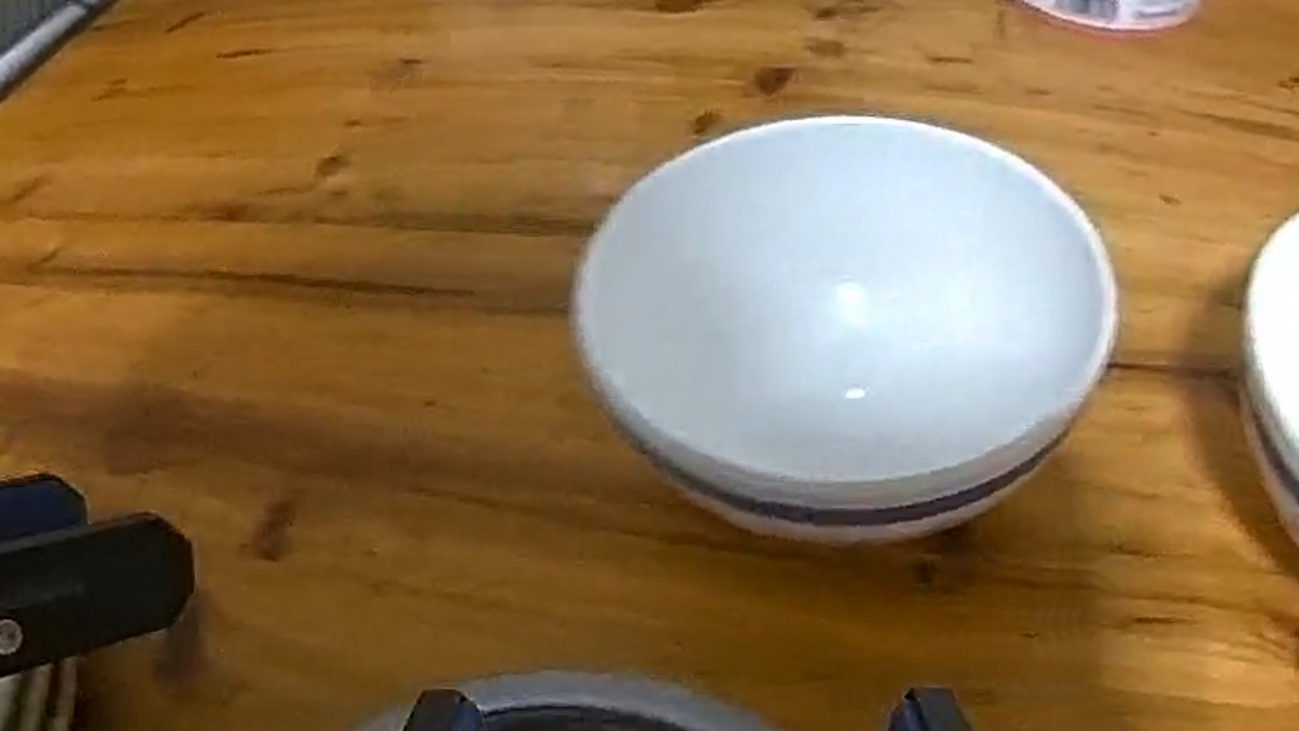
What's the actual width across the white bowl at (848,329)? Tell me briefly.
roughly 4 in
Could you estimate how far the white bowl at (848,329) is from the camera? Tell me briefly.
Approximately 10 in.
